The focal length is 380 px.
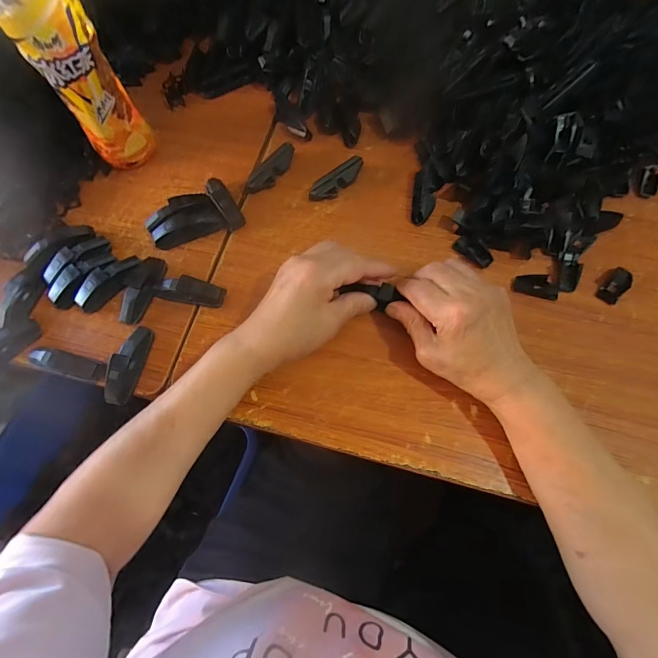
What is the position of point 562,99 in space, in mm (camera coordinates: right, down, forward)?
(250, -246, 406)

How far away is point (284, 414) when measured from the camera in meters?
0.34

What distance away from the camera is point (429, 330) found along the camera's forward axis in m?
0.32

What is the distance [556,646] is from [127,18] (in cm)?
95.3

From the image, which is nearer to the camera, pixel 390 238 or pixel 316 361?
pixel 316 361

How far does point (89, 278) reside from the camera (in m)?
0.38

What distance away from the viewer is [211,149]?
46.7 centimetres

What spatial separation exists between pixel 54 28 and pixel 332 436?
0.42 m

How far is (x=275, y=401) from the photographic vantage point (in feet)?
1.13

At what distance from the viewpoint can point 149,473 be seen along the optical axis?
29.3 cm

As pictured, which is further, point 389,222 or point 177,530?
point 177,530

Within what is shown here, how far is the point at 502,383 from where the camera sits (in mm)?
296

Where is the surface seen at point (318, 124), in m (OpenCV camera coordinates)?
(-0.013, -0.253, 0.469)

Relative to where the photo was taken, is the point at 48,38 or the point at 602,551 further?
the point at 48,38

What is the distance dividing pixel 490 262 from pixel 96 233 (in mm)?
424

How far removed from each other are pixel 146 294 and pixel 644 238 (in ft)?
1.70

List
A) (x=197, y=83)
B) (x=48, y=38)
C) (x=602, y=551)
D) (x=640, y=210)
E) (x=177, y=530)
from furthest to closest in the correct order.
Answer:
(x=177, y=530) > (x=197, y=83) > (x=640, y=210) > (x=48, y=38) > (x=602, y=551)

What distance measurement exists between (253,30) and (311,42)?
0.07m

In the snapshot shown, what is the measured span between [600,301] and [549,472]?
0.621 feet

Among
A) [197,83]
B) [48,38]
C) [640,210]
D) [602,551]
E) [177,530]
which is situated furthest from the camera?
[177,530]

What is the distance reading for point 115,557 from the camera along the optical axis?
0.955 feet

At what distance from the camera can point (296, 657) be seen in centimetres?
24.2

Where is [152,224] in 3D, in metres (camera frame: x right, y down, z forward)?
(-0.188, -0.111, 0.405)
